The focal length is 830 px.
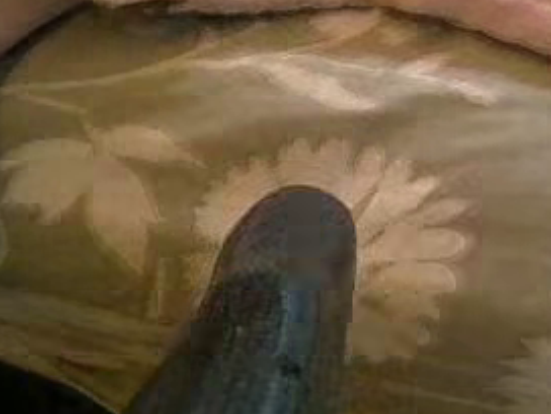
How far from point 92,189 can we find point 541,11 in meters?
0.186

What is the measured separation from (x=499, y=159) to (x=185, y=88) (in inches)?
4.85

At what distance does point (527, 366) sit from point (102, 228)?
17.4cm

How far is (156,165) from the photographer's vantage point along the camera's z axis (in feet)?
1.059

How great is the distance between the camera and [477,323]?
0.292m

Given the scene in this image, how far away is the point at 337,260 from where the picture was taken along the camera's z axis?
87 millimetres

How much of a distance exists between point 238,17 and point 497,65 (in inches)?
4.11

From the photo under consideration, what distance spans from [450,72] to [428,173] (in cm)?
4.0

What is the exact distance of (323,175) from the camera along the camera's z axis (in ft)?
0.993

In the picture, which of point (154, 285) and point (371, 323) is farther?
point (154, 285)

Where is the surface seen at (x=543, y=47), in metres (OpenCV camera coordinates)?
(0.098, -0.059, 0.286)

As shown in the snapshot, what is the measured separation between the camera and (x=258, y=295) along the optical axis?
0.073m

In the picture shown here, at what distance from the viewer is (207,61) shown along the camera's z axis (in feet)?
1.051

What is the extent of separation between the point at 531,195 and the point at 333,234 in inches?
8.14

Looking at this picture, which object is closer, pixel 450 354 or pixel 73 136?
pixel 450 354

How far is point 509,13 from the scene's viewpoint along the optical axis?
0.288 metres

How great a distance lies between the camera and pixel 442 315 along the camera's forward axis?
29.5 centimetres

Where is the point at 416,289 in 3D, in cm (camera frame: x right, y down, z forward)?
(5.2, 3.0, 29.5)

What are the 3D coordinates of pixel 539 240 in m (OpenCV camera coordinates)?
(0.094, 0.012, 0.279)

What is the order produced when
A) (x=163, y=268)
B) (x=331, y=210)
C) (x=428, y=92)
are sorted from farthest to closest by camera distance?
(x=163, y=268) → (x=428, y=92) → (x=331, y=210)

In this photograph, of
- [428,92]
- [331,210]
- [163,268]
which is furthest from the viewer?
[163,268]

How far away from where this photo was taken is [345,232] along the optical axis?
0.096 metres
